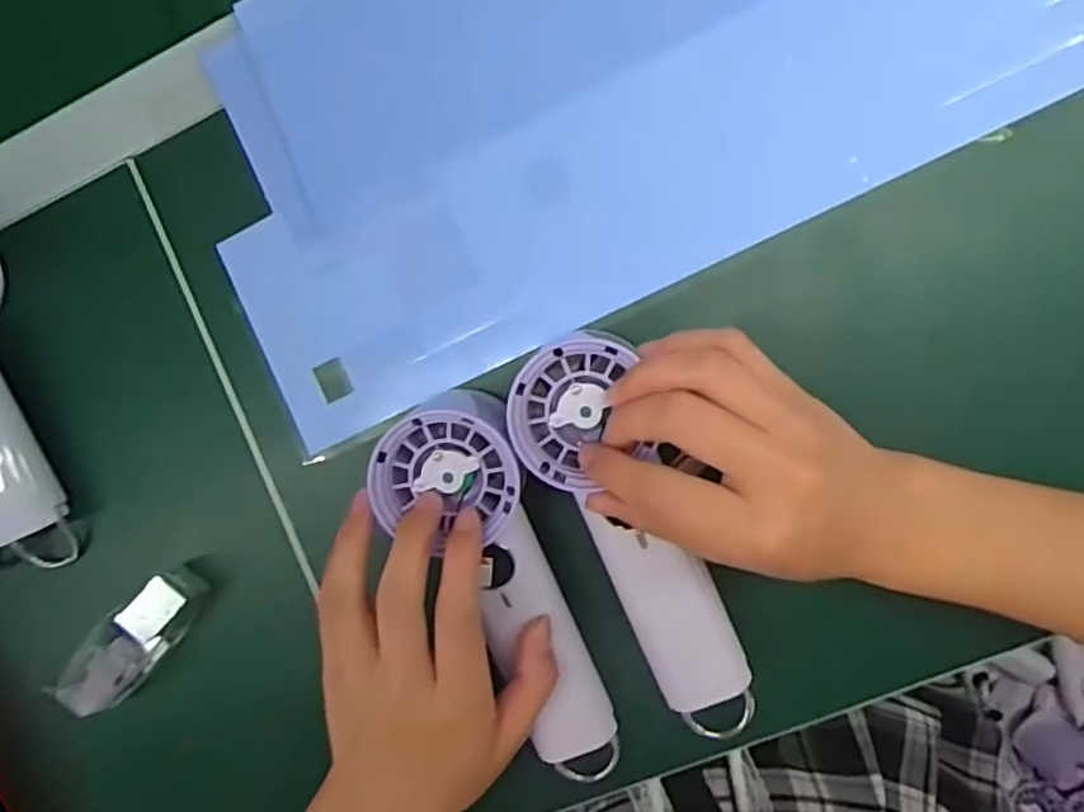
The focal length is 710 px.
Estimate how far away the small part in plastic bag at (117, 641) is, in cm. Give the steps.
Opposite edges: (193, 570), (69, 711)
Real size ≈ 9.7 cm
Size in the image = √((193 − 69)² + (711 − 570)²) = 188 px
Depth = focal length × real size / size in the image = 710 × 9.7 / 188 = 36.6 cm
